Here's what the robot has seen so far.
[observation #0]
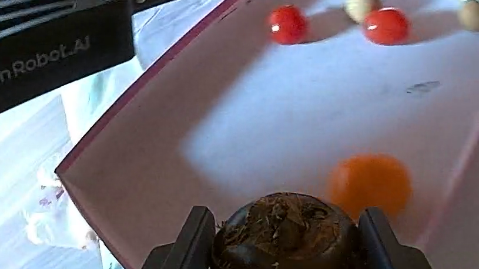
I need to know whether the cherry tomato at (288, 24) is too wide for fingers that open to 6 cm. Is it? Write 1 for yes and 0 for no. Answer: 0
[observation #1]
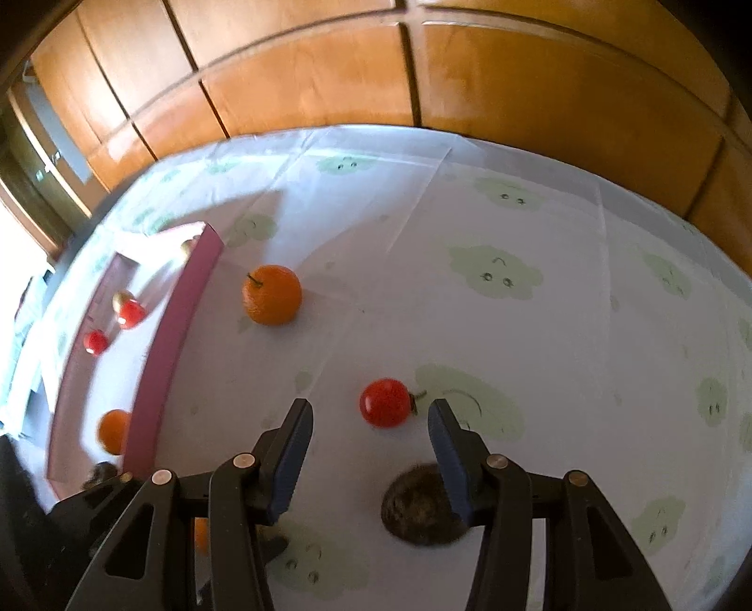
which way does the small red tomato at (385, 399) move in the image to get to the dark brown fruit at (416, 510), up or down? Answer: down
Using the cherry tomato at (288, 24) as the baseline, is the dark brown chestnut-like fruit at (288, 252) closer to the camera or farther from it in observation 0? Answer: closer
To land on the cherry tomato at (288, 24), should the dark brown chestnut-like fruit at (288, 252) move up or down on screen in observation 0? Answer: up
